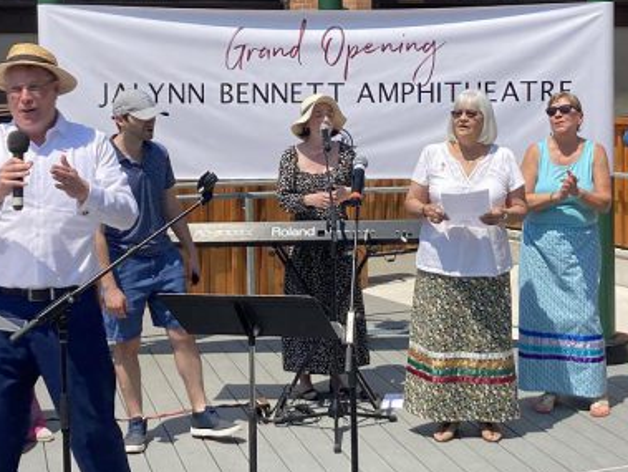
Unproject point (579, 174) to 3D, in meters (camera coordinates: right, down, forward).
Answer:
(1.48, -0.34, 6.96)

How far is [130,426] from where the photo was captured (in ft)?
22.1

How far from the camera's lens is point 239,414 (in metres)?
7.39

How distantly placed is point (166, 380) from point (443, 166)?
257cm

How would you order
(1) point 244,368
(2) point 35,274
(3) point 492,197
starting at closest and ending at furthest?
(2) point 35,274 < (3) point 492,197 < (1) point 244,368

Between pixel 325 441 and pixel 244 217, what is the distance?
11.6 ft

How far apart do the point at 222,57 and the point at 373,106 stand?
1073 mm

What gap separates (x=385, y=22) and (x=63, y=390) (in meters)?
4.68

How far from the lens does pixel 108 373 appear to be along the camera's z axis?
508cm

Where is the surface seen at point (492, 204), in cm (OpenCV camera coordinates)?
(93, -16, 656)

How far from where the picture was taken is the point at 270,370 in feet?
27.4

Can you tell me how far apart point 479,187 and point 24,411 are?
270cm

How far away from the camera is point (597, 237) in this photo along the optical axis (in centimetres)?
720

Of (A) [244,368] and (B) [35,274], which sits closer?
(B) [35,274]

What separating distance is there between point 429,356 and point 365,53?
2.65 meters

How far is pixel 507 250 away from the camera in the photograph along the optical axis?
681cm

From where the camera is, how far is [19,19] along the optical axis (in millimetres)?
13555

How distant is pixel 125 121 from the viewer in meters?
6.68

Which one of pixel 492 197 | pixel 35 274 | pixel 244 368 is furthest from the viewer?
pixel 244 368

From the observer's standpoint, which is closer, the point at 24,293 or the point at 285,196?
the point at 24,293

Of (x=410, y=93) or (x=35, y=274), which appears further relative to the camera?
(x=410, y=93)

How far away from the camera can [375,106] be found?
8.56 metres

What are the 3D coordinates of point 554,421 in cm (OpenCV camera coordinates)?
(135, 104, 710)
